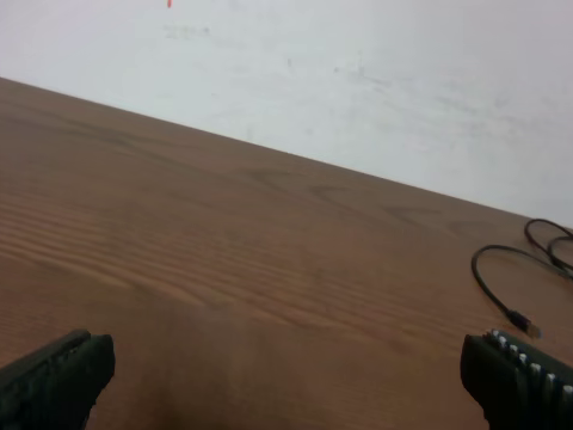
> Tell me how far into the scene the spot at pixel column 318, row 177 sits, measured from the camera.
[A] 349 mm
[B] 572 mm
[B]
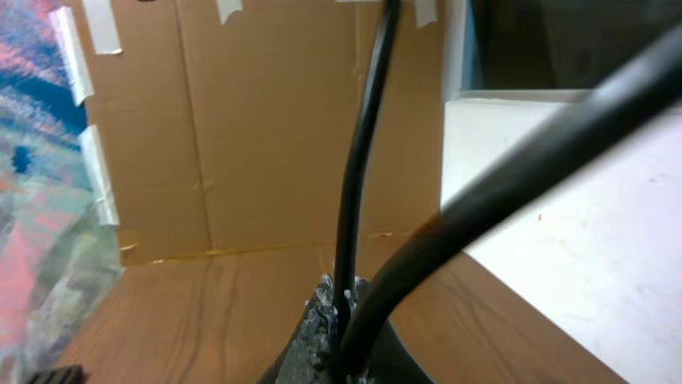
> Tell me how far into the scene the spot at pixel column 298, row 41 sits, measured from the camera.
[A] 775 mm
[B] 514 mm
[A]
